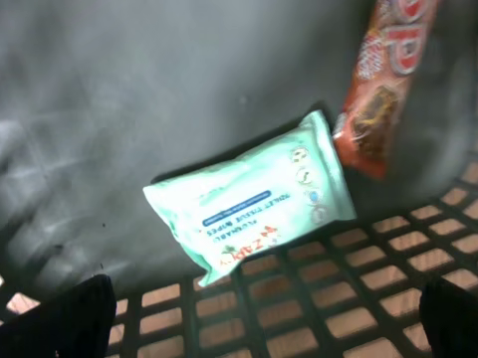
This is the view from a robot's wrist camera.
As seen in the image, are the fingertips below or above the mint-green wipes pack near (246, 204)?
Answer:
The fingertips appear below the mint-green wipes pack near (246, 204) in the image.
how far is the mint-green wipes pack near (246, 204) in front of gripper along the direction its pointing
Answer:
11.1 centimetres or so.
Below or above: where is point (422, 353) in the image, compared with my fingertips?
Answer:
In the image, point (422, 353) is below the fingertips.
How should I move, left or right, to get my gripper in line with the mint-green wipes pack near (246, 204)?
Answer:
Hmm, left.
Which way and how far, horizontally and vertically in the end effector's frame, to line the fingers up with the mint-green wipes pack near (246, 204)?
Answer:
It's 1.2 centimetres to the left and 3.5 centimetres down.
